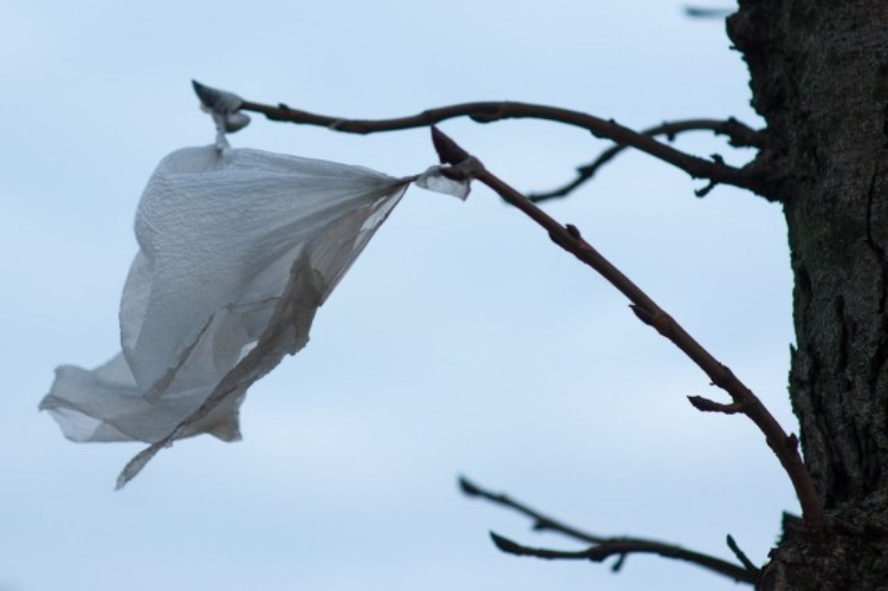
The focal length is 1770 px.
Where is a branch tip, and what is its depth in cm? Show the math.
Location: (715, 405)
Endpoints: (688, 400), (743, 411)
Size in the image = √((743 - 688)² + (411 - 400)²) = 56 px
True size ≈ 2.6 cm
Distance from the camera = focal length · true size / size in the image = 1770 · 2.6 / 56 = 82.2 cm
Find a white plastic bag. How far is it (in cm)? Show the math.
Location: (219, 292)
Endpoints: (90, 437), (332, 163)
Size in the image = √((332 - 90)² + (437 - 163)²) = 366 px
True size ≈ 20.4 cm
Distance from the camera = focal length · true size / size in the image = 1770 · 20.4 / 366 = 98.7 cm
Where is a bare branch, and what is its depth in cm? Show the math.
Location: (532, 113)
Endpoints: (244, 100), (756, 171)
Size in the image = √((756 - 244)² + (171 - 100)²) = 517 px
True size ≈ 32.2 cm
Distance from the camera = focal length · true size / size in the image = 1770 · 32.2 / 517 = 110.2 cm
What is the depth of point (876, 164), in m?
0.959
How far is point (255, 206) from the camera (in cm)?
97.9
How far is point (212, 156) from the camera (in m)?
1.106
